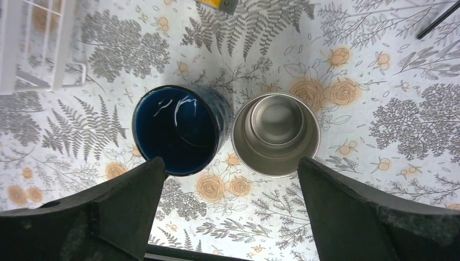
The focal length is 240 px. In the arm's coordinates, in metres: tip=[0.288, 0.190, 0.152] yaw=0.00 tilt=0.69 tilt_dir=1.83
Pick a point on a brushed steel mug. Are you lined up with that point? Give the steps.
Brushed steel mug: at (275, 130)
Spot straight below the gripper: (257, 123)
Error right in the image ≈ 0.022 m
Error up in the image ≈ -0.008 m
Image right, in the arm's axes = (cos(yaw), sin(yaw)) = (cos(0.00), sin(0.00)) = (1.000, 0.000)
Image up, in the arm's axes = (-sin(yaw), cos(yaw)) = (0.000, 1.000)
Move = error right × image right + error up × image up = 0.022 × (1.000, 0.000) + (-0.008) × (0.000, 1.000) = (0.022, -0.008) m
Goal = tip + move = (0.288, 0.190) + (0.022, -0.008) = (0.310, 0.182) m
Length of the move = √(0.022² + (-0.008)²) = 0.023 m
Lined up (within 0.02 m)? 0.023 ≥ 0.02, so no
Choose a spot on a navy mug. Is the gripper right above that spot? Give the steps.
Navy mug: at (183, 112)
Spot straight below the gripper: (257, 123)
Error right in the image ≈ -0.094 m
Error up in the image ≈ 0.013 m
Image right, in the arm's axes = (cos(yaw), sin(yaw)) = (cos(0.00), sin(0.00)) = (1.000, 0.000)
Image up, in the arm's axes = (-sin(yaw), cos(yaw)) = (0.000, 1.000)
Move = error right × image right + error up × image up = -0.094 × (1.000, 0.000) + 0.013 × (0.000, 1.000) = (-0.094, 0.013) m
Goal = tip + move = (0.288, 0.190) + (-0.094, 0.013) = (0.194, 0.203) m
Length of the move = √((-0.094)² + 0.013²) = 0.095 m
Lined up (within 0.02 m)? 0.095 ≥ 0.02, so no
